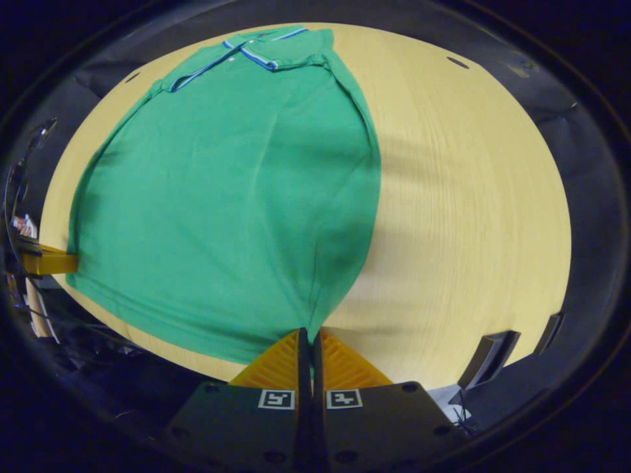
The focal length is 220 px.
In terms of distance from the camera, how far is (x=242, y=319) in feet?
0.454

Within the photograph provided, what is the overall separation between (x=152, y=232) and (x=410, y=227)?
0.216 metres

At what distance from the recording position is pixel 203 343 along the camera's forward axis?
136mm

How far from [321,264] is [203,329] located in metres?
0.114

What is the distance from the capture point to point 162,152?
155mm

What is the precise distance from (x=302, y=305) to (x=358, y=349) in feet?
0.194

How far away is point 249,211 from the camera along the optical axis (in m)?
0.147

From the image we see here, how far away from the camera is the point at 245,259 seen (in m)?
0.143

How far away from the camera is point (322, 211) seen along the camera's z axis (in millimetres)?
146

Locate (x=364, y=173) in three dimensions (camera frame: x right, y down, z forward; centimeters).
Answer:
(3.7, -5.4, 14.8)

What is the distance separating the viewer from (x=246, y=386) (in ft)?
0.221

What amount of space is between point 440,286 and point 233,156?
0.665ft

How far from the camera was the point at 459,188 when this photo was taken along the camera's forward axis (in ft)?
0.478

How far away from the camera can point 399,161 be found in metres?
0.150

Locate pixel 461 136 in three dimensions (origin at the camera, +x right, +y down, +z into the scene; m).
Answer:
(0.152, -0.119, 0.154)

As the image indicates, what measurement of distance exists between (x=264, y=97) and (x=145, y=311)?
0.265 meters

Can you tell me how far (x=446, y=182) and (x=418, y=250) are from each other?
73mm

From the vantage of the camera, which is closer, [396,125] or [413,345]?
[413,345]

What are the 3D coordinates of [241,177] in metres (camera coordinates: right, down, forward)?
(-0.057, -0.052, 0.150)
